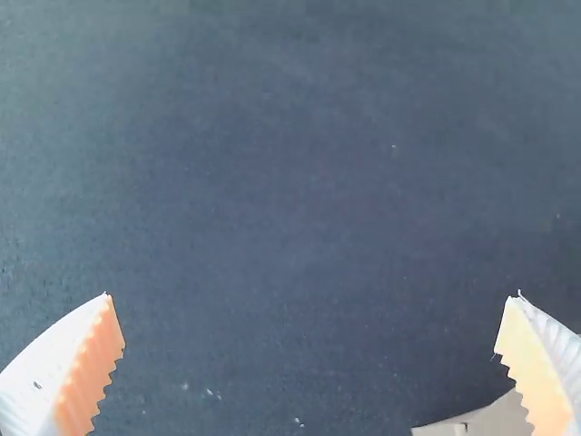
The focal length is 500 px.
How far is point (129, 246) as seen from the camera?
0.338 meters

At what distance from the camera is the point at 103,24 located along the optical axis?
42.5 centimetres

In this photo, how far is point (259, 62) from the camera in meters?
0.415

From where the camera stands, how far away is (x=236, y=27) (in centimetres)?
43.2

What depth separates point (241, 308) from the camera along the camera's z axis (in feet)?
1.079

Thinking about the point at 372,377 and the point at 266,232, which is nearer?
the point at 372,377

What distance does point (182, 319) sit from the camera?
0.322 meters

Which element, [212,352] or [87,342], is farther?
[212,352]

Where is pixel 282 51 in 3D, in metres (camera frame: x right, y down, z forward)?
(-0.027, -0.156, 0.423)

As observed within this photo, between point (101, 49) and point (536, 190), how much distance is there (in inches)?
16.42

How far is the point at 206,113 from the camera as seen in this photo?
1.276 ft

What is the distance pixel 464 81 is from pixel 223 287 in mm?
285

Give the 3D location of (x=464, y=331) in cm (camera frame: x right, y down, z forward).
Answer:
(10.7, 7.4, 33.5)

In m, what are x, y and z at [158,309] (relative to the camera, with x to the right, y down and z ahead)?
(-0.105, 0.056, 0.323)

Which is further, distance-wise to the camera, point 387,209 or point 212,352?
point 387,209

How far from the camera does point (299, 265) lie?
34.5 cm

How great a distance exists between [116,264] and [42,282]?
2.53 inches

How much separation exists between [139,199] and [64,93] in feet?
0.474

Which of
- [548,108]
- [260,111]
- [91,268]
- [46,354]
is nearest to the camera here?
[46,354]

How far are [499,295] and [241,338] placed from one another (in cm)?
18.9

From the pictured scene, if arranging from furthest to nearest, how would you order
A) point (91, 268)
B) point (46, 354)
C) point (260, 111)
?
point (260, 111)
point (91, 268)
point (46, 354)

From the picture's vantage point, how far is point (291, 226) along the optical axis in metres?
0.356

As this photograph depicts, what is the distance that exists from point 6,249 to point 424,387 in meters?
0.330
